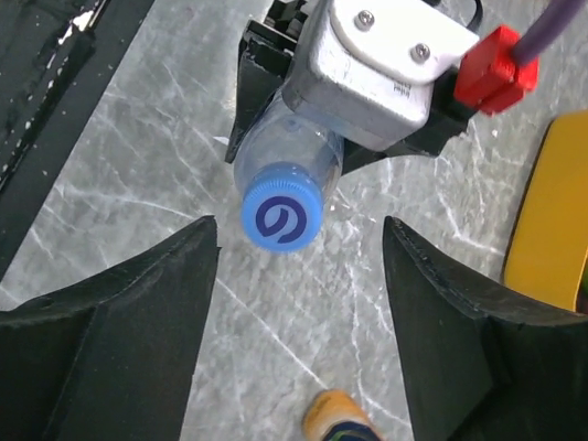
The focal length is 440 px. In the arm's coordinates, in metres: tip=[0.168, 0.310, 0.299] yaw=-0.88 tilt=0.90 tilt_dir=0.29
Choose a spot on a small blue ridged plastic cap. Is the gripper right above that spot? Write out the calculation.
Small blue ridged plastic cap: at (281, 204)
Going straight down, the gripper lands at: (281, 220)
Gap right in the picture ≈ 0.000 m
Gap up in the picture ≈ 0.006 m
Picture right, in the arm's axes = (cos(yaw), sin(yaw)) = (cos(-0.88), sin(-0.88)) = (0.637, -0.771)
Picture up, in the arm's axes = (-sin(yaw), cos(yaw)) = (0.771, 0.637)
Move = gap right * picture right + gap up * picture up = 0.000 * (0.637, -0.771) + 0.006 * (0.771, 0.637) = (0.005, 0.004) m
Goal = tip + move = (0.168, 0.310) + (0.005, 0.004) = (0.173, 0.314) m
Length of the move = sqrt(0.005^2 + 0.004^2) = 0.006 m
Lined up (within 0.02 m)? 0.006 < 0.02, so yes
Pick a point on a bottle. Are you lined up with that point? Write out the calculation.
Bottle: at (289, 157)
Going straight down, the gripper lands at: (281, 220)
Gap right in the picture ≈ 0.013 m
Gap up in the picture ≈ 0.023 m
Picture right, in the arm's axes = (cos(yaw), sin(yaw)) = (cos(-0.88), sin(-0.88)) = (0.637, -0.771)
Picture up, in the arm's axes = (-sin(yaw), cos(yaw)) = (0.771, 0.637)
Move = gap right * picture right + gap up * picture up = 0.013 * (0.637, -0.771) + 0.023 * (0.771, 0.637) = (0.026, 0.005) m
Goal = tip + move = (0.168, 0.310) + (0.026, 0.005) = (0.194, 0.315) m
Length of the move = sqrt(0.026^2 + 0.005^2) = 0.026 m
Lined up (within 0.02 m)? 0.026 >= 0.02, so no
